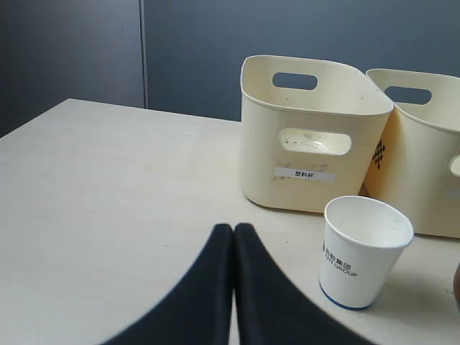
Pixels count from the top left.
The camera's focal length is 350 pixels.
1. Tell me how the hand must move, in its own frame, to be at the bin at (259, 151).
right 0.037 metres, then down 0.079 metres, then forward 0.321 metres
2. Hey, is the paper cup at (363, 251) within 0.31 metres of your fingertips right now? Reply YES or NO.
YES
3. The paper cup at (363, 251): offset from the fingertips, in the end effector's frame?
right 0.115 metres, then down 0.114 metres, then forward 0.160 metres
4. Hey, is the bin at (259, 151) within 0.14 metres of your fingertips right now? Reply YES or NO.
NO
